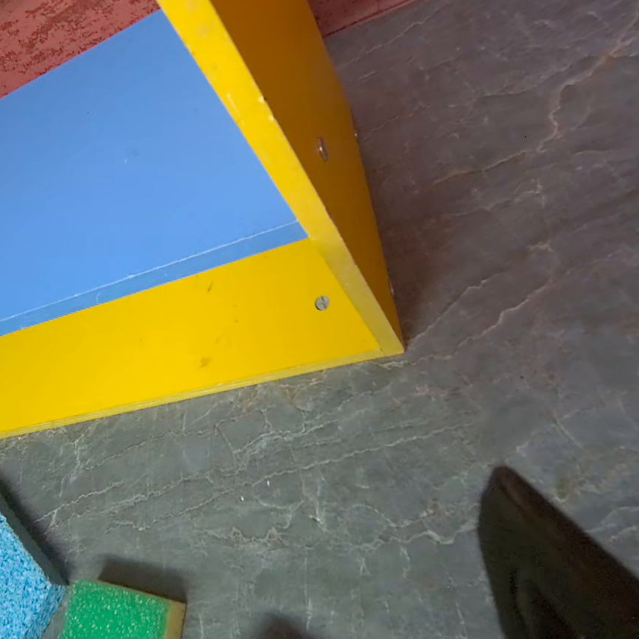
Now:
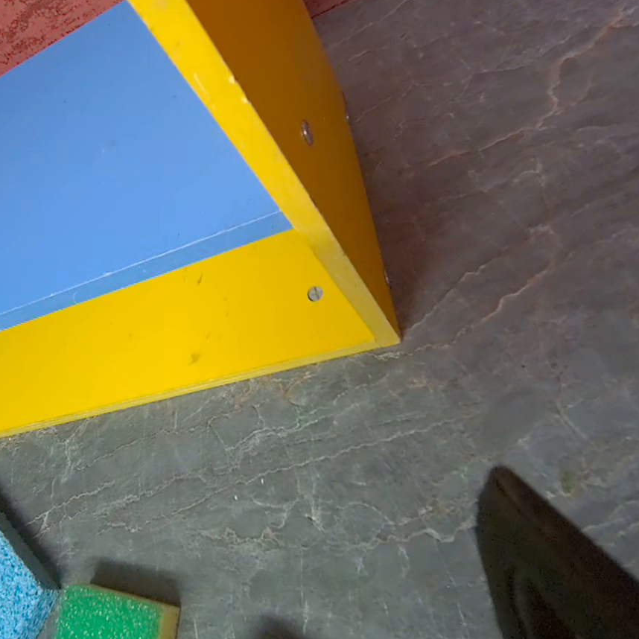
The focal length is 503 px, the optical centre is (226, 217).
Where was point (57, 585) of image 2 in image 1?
[65, 581]
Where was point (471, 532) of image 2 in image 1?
[471, 534]
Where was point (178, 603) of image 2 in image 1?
[184, 600]
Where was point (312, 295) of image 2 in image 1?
[319, 304]
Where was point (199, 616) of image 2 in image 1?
[205, 612]
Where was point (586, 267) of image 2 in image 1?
[583, 284]
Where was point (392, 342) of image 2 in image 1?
[397, 351]
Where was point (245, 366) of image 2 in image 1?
[253, 372]
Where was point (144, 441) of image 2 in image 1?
[153, 442]
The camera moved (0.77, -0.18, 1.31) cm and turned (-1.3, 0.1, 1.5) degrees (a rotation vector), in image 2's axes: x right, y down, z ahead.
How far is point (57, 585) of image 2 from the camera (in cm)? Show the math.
Same point in image 1: (65, 581)
Lens distortion: small, but non-square pixels can throw off triangulation
Depth ≈ 31.6 cm
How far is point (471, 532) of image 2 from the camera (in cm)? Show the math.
Same point in image 1: (471, 534)
Lens distortion: small, but non-square pixels can throw off triangulation
Depth ≈ 22.8 cm
